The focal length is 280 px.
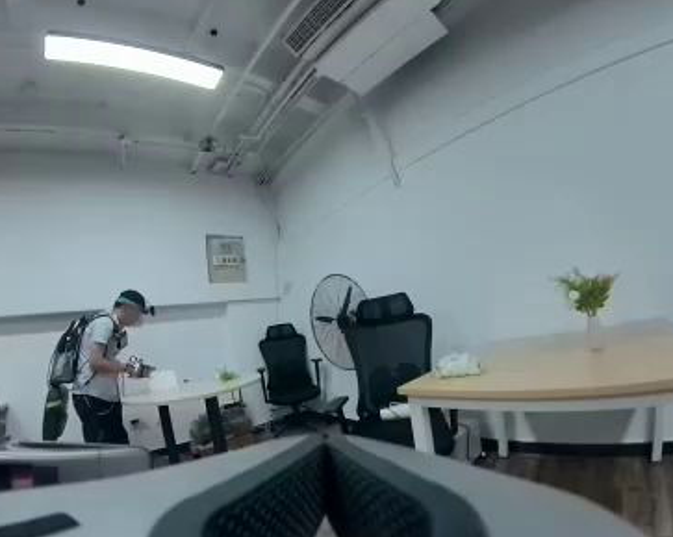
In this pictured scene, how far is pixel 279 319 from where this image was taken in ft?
10.83

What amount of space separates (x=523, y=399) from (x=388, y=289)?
63.56 inches

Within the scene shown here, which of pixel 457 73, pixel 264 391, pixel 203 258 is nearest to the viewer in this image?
pixel 457 73

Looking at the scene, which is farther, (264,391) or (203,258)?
(203,258)

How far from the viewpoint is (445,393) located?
0.81 meters

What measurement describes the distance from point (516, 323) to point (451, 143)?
1295mm

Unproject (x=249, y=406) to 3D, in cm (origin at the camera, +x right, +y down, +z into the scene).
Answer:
(-93.4, 145.2, 267.9)

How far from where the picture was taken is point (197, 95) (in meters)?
2.27

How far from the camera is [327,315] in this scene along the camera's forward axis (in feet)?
7.60

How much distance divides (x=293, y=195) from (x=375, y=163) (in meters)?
1.22

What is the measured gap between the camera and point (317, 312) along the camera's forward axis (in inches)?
95.11

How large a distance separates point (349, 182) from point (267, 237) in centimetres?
134.9

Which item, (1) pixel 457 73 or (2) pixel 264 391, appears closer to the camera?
(1) pixel 457 73

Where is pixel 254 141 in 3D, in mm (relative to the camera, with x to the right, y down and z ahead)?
(-884, -1402, 2925)

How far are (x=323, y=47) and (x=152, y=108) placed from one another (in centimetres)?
167.0

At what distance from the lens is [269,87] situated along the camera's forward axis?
2394 mm

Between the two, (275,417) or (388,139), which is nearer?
(388,139)

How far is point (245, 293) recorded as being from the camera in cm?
308.9

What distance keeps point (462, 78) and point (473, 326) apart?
69.71 inches

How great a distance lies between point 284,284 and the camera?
3.35 metres

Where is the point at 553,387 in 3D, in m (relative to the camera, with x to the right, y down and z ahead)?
(0.566, 0.296, 0.576)

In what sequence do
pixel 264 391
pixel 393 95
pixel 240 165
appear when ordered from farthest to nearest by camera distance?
pixel 240 165 → pixel 264 391 → pixel 393 95

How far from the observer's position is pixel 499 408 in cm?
69.2
